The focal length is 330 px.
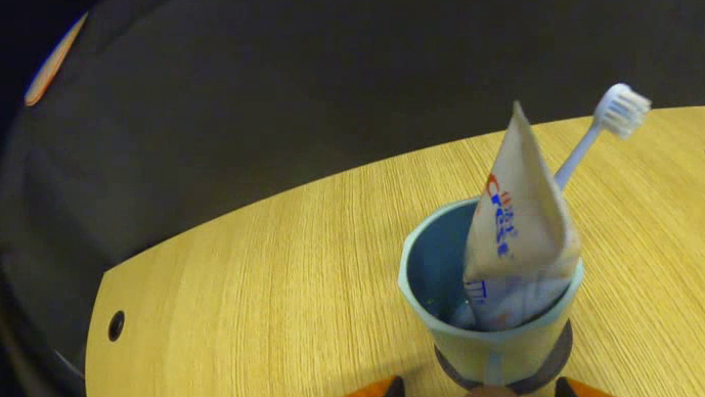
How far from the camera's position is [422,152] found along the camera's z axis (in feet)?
1.146

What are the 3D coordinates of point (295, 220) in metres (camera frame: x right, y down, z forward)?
(-0.062, 0.024, 0.349)

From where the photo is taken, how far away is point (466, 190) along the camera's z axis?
0.955 ft

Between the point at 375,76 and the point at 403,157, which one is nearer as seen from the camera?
the point at 375,76

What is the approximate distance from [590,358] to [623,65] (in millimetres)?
353

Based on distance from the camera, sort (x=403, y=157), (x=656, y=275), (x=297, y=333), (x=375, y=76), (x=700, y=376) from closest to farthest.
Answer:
(x=700, y=376) < (x=656, y=275) < (x=297, y=333) < (x=375, y=76) < (x=403, y=157)

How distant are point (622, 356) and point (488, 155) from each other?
25.1 centimetres

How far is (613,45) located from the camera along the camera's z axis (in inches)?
9.15

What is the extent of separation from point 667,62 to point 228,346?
1.981ft

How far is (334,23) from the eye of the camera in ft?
0.799

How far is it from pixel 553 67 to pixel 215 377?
474 mm

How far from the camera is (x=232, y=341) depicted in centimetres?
26.8

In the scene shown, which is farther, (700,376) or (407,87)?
(407,87)

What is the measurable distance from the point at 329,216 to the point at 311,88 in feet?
0.467

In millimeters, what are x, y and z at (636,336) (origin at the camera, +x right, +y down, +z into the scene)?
(180, 100, 134)

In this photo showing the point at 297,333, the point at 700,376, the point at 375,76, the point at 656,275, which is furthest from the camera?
the point at 375,76

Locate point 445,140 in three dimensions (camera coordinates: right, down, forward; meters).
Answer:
(0.097, -0.074, 0.344)

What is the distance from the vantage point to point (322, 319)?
245 millimetres

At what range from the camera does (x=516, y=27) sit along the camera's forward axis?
0.794 feet

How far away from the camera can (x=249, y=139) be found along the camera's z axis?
0.329 meters

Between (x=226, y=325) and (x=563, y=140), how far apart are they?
411mm

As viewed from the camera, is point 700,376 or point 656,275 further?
point 656,275

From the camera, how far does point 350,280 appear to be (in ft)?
0.861
